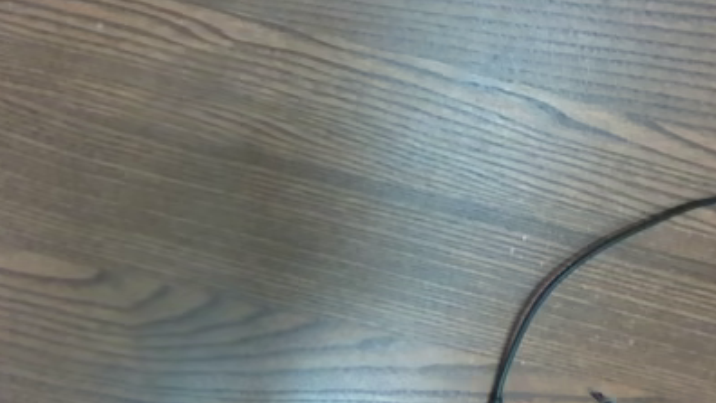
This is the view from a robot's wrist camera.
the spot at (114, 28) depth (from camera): 337 millimetres
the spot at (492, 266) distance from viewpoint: 357 millimetres
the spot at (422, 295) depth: 358 millimetres
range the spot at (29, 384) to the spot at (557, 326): 335 millimetres
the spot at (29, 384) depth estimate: 363 millimetres
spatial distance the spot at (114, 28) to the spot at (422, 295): 236 millimetres
